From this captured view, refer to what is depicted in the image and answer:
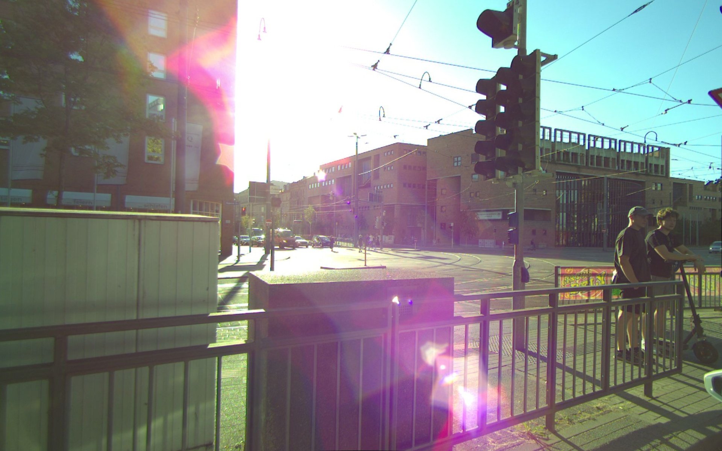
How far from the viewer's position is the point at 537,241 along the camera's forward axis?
200 feet

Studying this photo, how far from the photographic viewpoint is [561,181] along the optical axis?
64.8 metres

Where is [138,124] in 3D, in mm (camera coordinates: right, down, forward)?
(-7766, -3457, 12776)

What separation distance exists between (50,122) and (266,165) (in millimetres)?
21354

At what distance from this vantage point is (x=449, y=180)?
2882 inches

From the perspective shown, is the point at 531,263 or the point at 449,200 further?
the point at 449,200

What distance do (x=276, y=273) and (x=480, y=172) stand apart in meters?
10.1

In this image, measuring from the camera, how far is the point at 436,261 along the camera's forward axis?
2112 cm

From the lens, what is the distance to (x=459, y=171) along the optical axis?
7061 cm

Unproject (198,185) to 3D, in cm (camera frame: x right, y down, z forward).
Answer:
(-1171, -292, 2628)

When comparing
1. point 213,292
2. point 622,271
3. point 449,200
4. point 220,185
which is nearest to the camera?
point 622,271

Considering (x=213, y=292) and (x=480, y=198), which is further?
(x=480, y=198)

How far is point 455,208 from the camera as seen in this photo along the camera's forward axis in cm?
7304

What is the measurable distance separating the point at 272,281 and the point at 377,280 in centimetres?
335

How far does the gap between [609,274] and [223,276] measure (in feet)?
36.0

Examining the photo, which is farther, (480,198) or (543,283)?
(480,198)

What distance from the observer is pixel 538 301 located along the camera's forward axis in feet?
28.7

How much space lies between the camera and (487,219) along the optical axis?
65813 millimetres

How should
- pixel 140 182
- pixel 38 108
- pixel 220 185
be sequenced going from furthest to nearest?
pixel 220 185 > pixel 140 182 > pixel 38 108

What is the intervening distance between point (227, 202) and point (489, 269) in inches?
757

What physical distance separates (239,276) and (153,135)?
20.7 feet

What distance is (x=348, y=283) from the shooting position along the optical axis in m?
11.5

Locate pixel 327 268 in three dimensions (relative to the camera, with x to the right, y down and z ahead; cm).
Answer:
(-151, 161, 1544)
